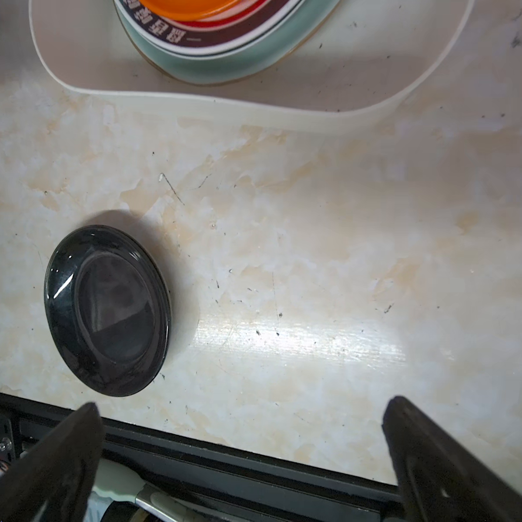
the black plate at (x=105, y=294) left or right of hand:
left
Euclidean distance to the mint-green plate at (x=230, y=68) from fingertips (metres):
0.20
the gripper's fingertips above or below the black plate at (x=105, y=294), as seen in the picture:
below
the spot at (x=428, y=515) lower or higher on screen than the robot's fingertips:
lower
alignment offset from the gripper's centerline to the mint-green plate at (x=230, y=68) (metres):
0.01 to the left / 0.10 up
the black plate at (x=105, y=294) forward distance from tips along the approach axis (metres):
0.18
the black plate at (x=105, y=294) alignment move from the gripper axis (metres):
0.13 to the left / 0.08 down
